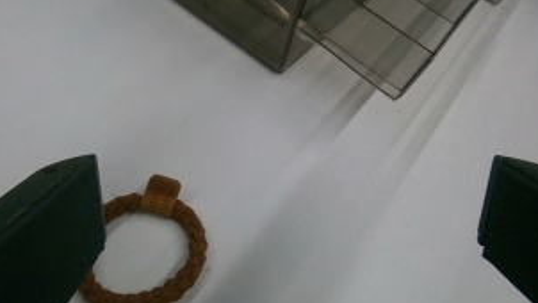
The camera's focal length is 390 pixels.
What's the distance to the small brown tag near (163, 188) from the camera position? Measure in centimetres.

It's roughly 17.0 centimetres from the lens.

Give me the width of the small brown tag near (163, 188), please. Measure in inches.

Around 0.5 inches across.

